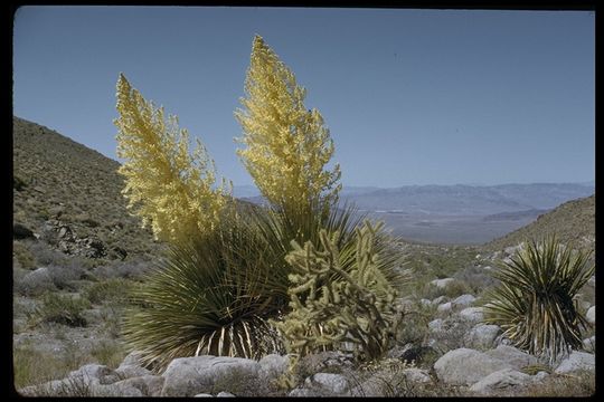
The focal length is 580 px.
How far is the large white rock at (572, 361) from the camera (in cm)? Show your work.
Edge pixels: (554, 369), (595, 363)
Real span ≈ 36.7 cm
Span in pixels = sqrt((595 - 554)^2 + (369 - 363)^2) = 41 px
Distance from the camera = focal length * real span / span in pixels = 580 * 36.7 / 41 = 519.2 cm
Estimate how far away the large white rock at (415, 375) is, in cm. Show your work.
Edge pixels: (403, 371), (431, 378)
Real span ≈ 22.7 cm
Span in pixels = sqrt((431 - 403)^2 + (378 - 371)^2) = 29 px
Distance from the camera = focal length * real span / span in pixels = 580 * 22.7 / 29 = 454.0 cm
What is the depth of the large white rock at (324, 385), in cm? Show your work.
Edge pixels: (305, 381), (349, 386)
Real span ≈ 33.5 cm
Span in pixels = sqrt((349 - 305)^2 + (386 - 381)^2) = 44 px
Distance from the camera = focal length * real span / span in pixels = 580 * 33.5 / 44 = 441.6 cm
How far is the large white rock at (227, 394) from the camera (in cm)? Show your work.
Edge pixels: (216, 394), (235, 395)
Real span ≈ 14.2 cm
Span in pixels = sqrt((235 - 216)^2 + (395 - 394)^2) = 19 px
Distance from the camera = focal length * real span / span in pixels = 580 * 14.2 / 19 = 433.5 cm
